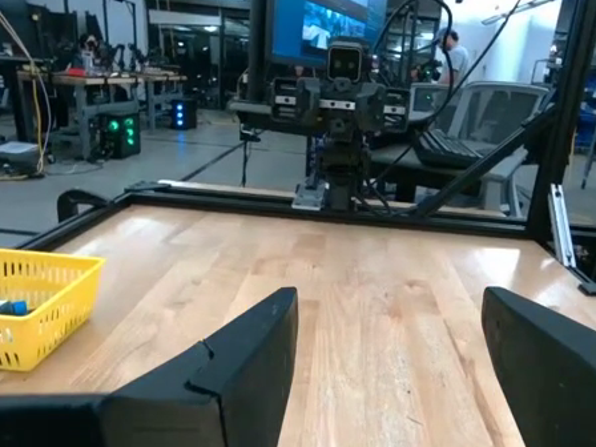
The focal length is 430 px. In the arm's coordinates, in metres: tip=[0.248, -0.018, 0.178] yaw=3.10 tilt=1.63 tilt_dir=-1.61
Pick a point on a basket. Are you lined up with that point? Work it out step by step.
Basket: at (7, 342)
Going straight down, the gripper lands: below the picture
Offset right in the picture: about -0.256 m
Offset up in the picture: about 0.183 m
Picture right, in the arm's axes = (cos(yaw), sin(yaw)) = (cos(3.10), sin(3.10)) = (-0.999, 0.042)
Picture up, in the arm's axes = (-sin(yaw), cos(yaw)) = (-0.042, -0.999)
Move = offset right * picture right + offset up * picture up = -0.256 * (-0.999, 0.042) + 0.183 * (-0.042, -0.999) = (0.248, -0.194) m
Target = tip + move = (0.248, -0.018) + (0.248, -0.194) = (0.496, -0.212) m
Distance to move = sqrt(0.248^2 + (-0.194)^2) = 0.315 m
Lined up (within 0.02 m)? 0.315 >= 0.02, so no
